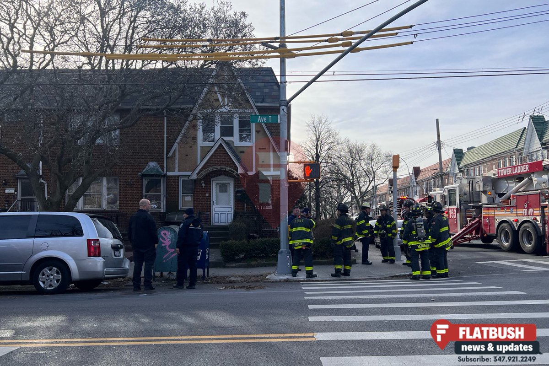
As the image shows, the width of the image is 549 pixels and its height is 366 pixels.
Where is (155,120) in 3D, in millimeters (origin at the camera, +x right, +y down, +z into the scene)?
(-5876, -3113, 23188)

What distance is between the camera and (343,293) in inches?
356

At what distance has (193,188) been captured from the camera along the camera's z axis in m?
22.5

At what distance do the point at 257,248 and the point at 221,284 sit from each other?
3.39 m

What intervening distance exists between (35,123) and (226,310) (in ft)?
37.1

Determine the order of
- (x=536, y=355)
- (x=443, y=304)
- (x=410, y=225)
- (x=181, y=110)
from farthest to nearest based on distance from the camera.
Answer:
1. (x=181, y=110)
2. (x=410, y=225)
3. (x=443, y=304)
4. (x=536, y=355)

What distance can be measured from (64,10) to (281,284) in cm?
1177

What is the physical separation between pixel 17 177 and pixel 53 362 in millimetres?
20509

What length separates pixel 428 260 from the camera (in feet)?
37.2

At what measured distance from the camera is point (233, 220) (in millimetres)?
21484

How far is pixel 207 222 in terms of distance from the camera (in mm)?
22344

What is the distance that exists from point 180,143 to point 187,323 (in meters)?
17.1

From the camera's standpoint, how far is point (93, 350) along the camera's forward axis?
534 centimetres

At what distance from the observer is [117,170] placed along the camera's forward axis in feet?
74.7

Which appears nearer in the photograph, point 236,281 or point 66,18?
point 236,281

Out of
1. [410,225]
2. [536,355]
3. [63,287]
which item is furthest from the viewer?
[410,225]

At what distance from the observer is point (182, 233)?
34.4ft

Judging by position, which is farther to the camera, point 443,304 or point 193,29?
point 193,29

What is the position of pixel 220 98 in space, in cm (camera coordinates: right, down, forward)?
(-262, -408, 2262)

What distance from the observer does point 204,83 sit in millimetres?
17719

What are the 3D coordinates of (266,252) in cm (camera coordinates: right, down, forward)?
(-25, 221, 1484)

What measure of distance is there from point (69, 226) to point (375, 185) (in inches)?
1603

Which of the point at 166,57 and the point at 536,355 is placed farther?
the point at 166,57
